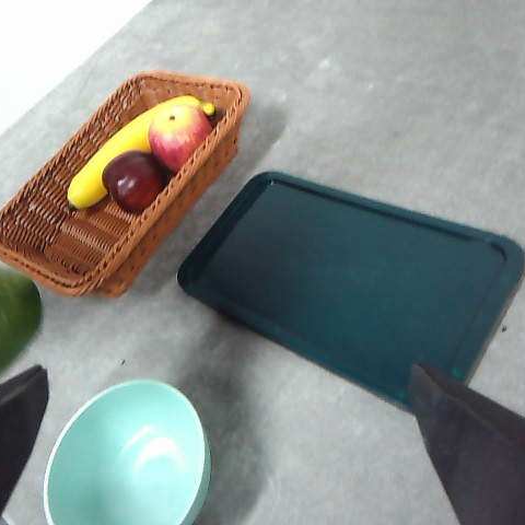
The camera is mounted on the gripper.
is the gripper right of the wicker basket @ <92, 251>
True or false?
True
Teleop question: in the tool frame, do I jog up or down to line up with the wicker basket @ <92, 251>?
Move down.
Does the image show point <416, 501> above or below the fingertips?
Point <416, 501> appears below the fingertips in the image.
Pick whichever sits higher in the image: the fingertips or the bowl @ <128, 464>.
In the image, the fingertips appear higher than the bowl @ <128, 464>.
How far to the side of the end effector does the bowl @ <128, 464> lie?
Approximately 0.08 m left.
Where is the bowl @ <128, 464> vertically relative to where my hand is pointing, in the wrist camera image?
Offset is 0.22 m down.
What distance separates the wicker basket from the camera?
Approximately 0.54 m.
